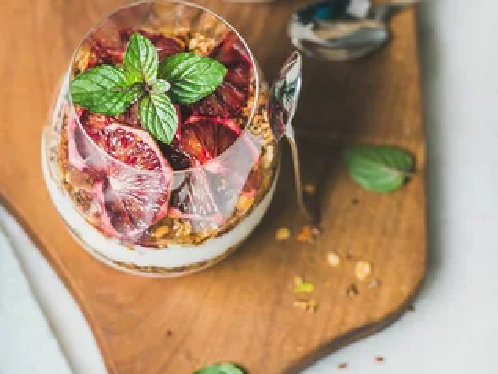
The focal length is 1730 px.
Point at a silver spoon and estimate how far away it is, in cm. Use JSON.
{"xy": [286, 115], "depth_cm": 66.2}
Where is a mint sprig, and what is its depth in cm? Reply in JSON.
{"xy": [148, 85], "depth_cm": 64.7}
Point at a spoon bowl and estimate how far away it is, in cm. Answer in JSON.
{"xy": [340, 29], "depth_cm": 74.2}
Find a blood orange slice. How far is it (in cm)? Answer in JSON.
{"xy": [129, 176], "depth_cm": 64.1}
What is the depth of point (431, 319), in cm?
75.1
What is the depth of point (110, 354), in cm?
71.4
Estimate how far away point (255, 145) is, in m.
0.656
